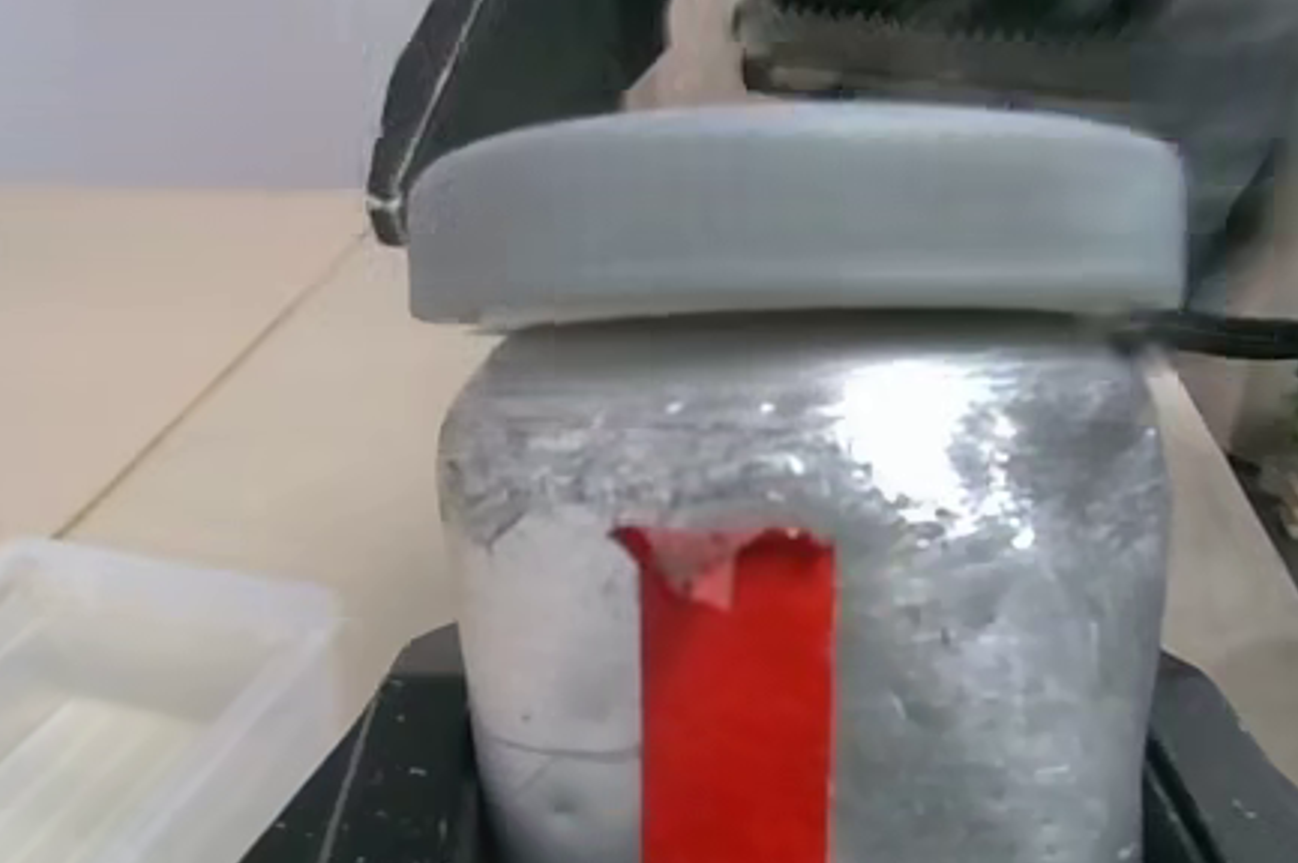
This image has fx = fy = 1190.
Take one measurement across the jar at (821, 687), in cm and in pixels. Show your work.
Real span: about 3.8 cm
Endpoints: (472, 687), (1149, 687)
Span in the image = 1149 - 472 = 677 px
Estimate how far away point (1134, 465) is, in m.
0.06
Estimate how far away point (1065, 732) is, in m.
0.06
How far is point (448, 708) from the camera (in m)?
0.08
